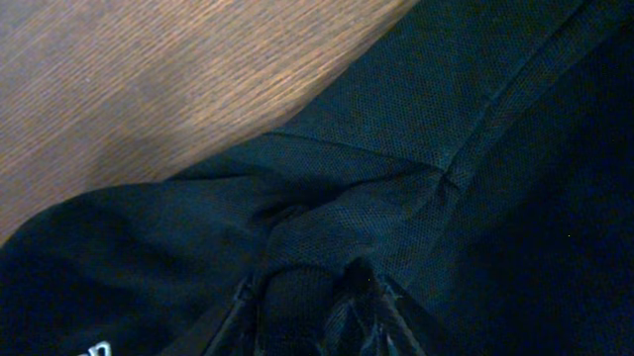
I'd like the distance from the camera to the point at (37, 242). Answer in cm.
11.5cm

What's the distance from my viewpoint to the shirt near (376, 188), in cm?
10.9cm

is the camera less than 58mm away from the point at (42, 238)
no

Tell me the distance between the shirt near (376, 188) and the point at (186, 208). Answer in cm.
7.2cm

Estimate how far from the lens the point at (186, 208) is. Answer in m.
0.124m

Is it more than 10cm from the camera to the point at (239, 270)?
yes

